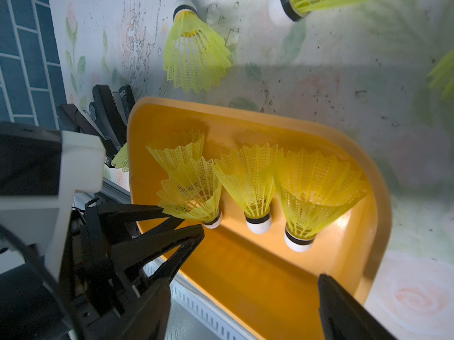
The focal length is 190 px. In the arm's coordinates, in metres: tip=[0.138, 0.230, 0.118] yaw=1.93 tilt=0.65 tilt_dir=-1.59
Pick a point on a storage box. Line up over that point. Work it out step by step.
Storage box: pixel (376, 206)
Going straight down, the gripper lands at: (292, 224)
Offset right in the picture ≈ 0.051 m
Offset up in the picture ≈ 0.035 m
Picture right, in the arm's axes = (cos(yaw), sin(yaw)) = (cos(1.93), sin(1.93)) = (-0.352, 0.936)
Picture up, in the arm's axes = (-sin(yaw), cos(yaw)) = (-0.936, -0.352)
Move = offset right × picture right + offset up × picture up = 0.051 × (-0.352, 0.936) + 0.035 × (-0.936, -0.352) = (-0.051, 0.035) m
Goal = tip + move = (0.138, 0.230) + (-0.051, 0.035) = (0.087, 0.265) m
Distance to move = √((-0.051)² + 0.035²) = 0.062 m
Lined up before the move (within 0.02 m)? 0.062 ≥ 0.02, so no
